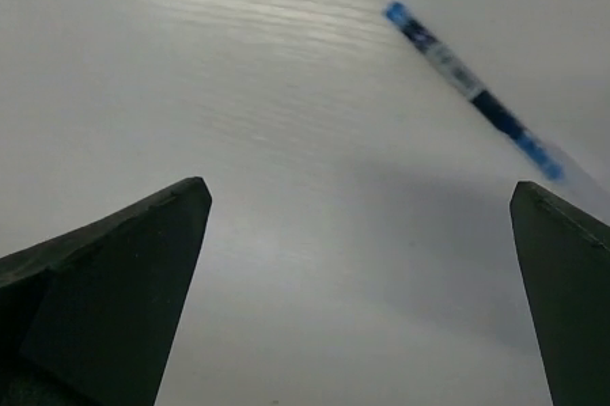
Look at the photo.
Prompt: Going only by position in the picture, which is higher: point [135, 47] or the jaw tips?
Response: point [135, 47]

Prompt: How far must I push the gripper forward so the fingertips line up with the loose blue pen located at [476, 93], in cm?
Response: 9.0 centimeters

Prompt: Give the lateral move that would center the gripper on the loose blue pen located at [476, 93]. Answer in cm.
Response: 5.1 centimeters right

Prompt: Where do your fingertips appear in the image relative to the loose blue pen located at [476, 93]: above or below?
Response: below

